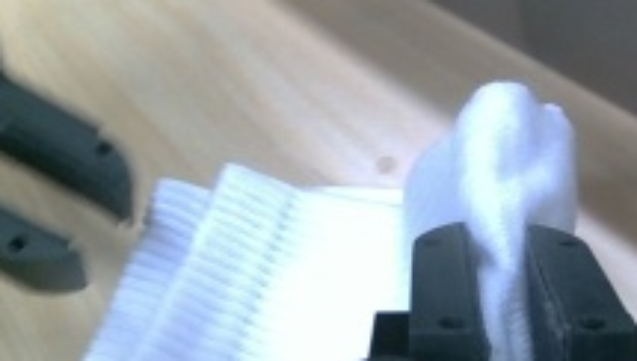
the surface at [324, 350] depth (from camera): 5.5 inches.
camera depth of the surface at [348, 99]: 8.5 inches.
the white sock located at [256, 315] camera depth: 6.0 inches.
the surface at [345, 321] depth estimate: 5.6 inches.
